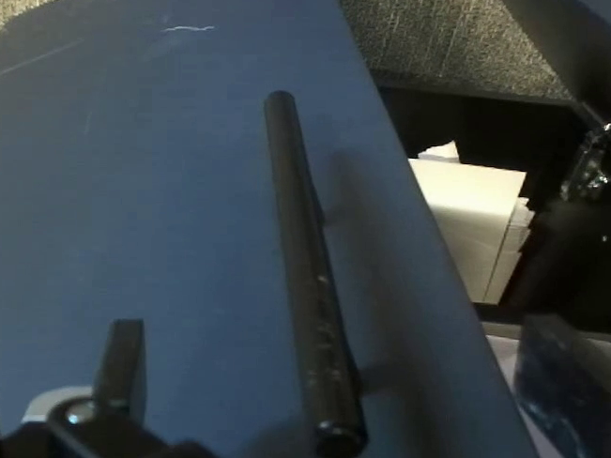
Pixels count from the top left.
Prompt: From where the camera sits, does the spot at (580,208) lie nearer than the spot at (582,14)? (yes/no)
Response: no

Prompt: If I'm looking through this camera, how far away is the spot at (477,166)?
Response: 738 mm

Prompt: Could you work out the distance between the spot at (582,14) and the spot at (443,109)?
Response: 406 mm

Prompt: The spot at (467,24) — depth?
Response: 868 mm

Prompt: distance from camera to the spot at (542,411)?
Response: 158 mm

